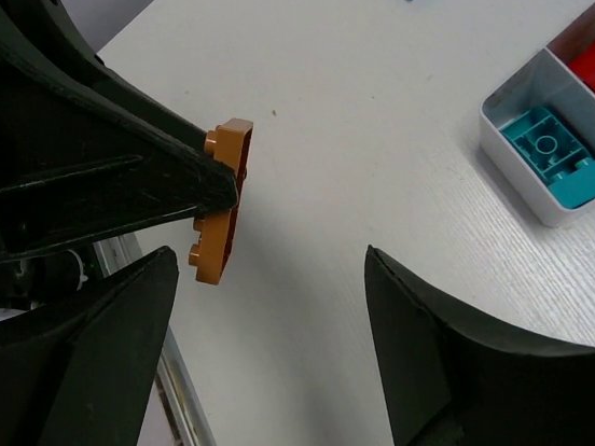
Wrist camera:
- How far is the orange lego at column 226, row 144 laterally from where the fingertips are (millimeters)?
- Maybe 16 millimeters to the left.
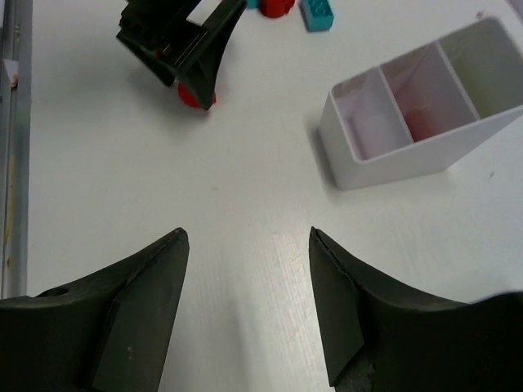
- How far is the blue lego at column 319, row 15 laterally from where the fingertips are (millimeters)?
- Maybe 83 millimeters to the right.
